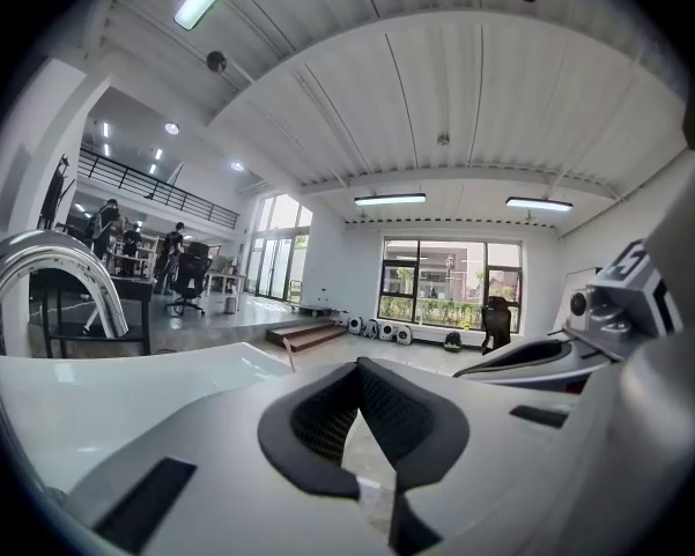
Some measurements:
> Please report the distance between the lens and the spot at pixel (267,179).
2.25 m
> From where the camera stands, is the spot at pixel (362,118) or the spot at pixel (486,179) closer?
The spot at pixel (362,118)
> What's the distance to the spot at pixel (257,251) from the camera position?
5.62 m
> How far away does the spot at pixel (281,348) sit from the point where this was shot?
2.37 m
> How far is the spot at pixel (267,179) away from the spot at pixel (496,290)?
4.91 m
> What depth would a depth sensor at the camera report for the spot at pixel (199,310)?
2.39 m
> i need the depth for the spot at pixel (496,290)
3.17 m
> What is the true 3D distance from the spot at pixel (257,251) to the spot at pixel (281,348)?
4.34 m
